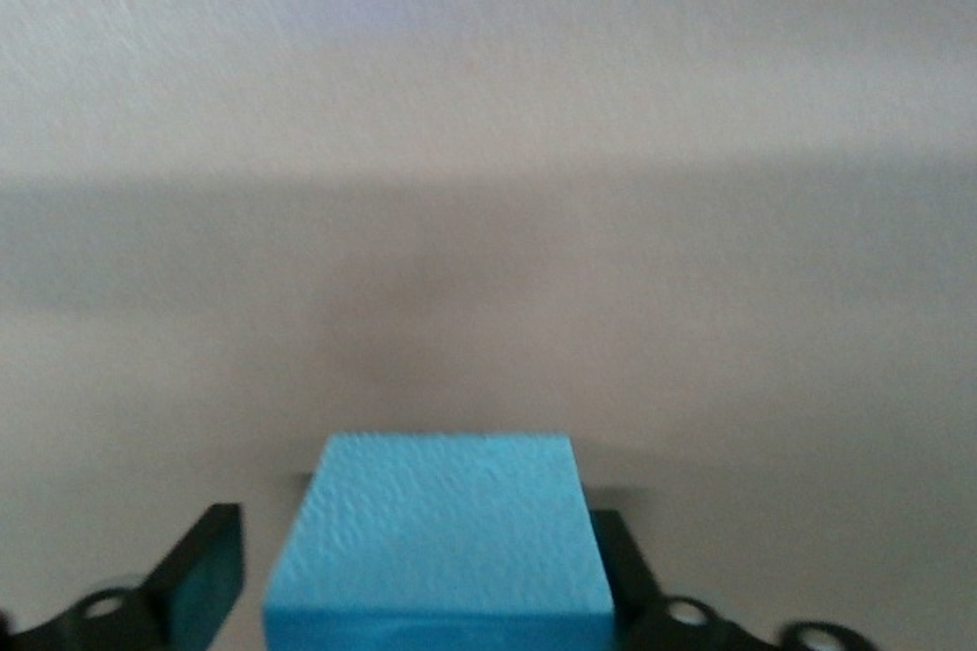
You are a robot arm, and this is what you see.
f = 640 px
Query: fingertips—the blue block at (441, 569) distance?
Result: 2.0 inches, roughly.
